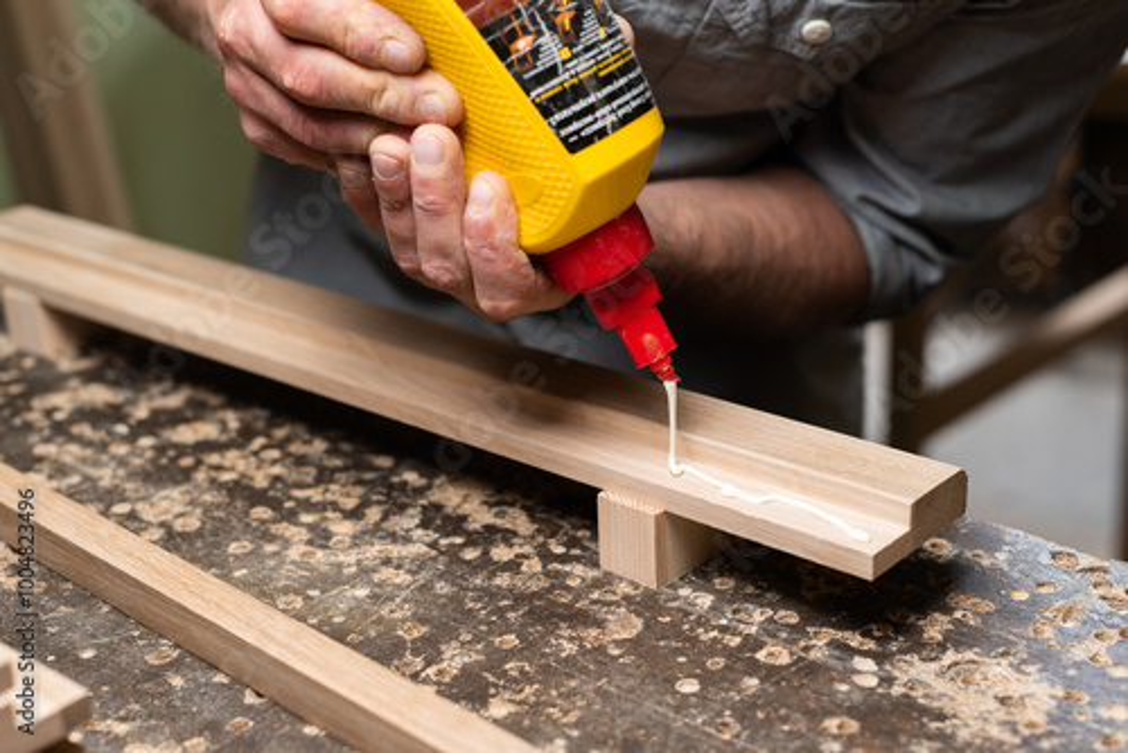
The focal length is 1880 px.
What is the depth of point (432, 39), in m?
0.79
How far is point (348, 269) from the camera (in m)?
1.17
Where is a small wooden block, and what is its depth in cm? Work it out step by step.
Position in the image: (650, 542)
Edges: (601, 528), (711, 555)
Apparent span = √((711 − 601)² + (555 − 528)²) = 113 px
Real span ≈ 5.1 cm
Distance from the camera = focal length × real span / apparent span = 1880 × 5.1 / 113 = 84.8 cm
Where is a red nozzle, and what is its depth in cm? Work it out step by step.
Position in the image: (619, 287)
Edges: (589, 233), (671, 379)
Apparent span = √((671 − 589)² + (379 − 233)²) = 167 px
Real span ≈ 7.3 cm
Distance from the camera = focal length × real span / apparent span = 1880 × 7.3 / 167 = 82.2 cm
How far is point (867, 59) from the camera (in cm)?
102.7
